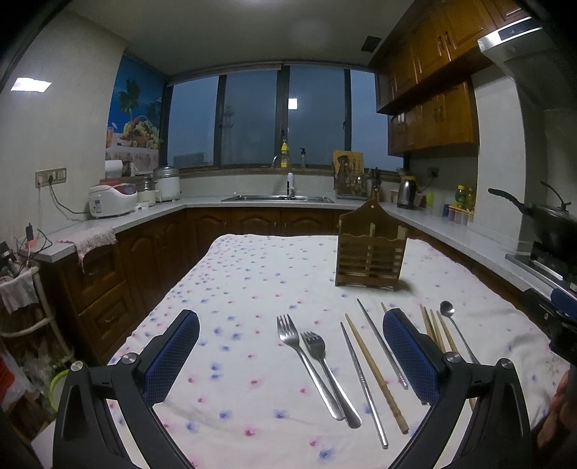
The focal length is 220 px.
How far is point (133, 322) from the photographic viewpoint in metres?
0.891

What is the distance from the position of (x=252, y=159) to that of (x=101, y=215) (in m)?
1.508

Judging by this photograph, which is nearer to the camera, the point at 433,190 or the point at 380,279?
the point at 380,279

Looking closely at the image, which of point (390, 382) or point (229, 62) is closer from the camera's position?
point (390, 382)

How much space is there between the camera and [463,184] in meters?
1.196

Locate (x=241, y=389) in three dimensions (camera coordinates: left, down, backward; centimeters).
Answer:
(6.1, 17.3, -22.2)

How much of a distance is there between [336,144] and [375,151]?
42.2cm

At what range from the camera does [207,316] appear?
35.8cm

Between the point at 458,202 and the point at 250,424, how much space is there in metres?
1.613

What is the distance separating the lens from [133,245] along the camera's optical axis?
939 millimetres

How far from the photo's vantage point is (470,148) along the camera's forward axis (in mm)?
882

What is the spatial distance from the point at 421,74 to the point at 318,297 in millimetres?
1482

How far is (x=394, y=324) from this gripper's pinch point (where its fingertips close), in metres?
0.061

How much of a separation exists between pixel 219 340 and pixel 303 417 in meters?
0.173

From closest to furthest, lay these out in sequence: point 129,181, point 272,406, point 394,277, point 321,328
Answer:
point 272,406 → point 321,328 → point 394,277 → point 129,181

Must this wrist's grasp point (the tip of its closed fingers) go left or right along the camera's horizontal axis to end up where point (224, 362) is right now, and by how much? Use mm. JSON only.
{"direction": "left", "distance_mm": 92}

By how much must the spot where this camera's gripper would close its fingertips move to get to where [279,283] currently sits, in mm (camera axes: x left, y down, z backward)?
(28, 52, -359)

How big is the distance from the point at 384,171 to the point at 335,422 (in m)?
2.262

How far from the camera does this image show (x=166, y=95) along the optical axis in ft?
5.851

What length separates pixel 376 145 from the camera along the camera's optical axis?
2.041 m

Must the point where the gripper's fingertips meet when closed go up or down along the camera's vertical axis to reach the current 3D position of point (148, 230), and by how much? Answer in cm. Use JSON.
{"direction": "up", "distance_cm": 11.3}

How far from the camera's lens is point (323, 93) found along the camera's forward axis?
6.256 feet

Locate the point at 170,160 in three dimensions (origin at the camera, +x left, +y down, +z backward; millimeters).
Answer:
(1337, -917, -2059)

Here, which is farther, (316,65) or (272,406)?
(316,65)

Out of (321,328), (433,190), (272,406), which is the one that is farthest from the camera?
(433,190)

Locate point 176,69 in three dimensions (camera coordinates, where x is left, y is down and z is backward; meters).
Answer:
(1.265, -1.900, -1.609)

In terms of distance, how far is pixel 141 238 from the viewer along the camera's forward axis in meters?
1.016
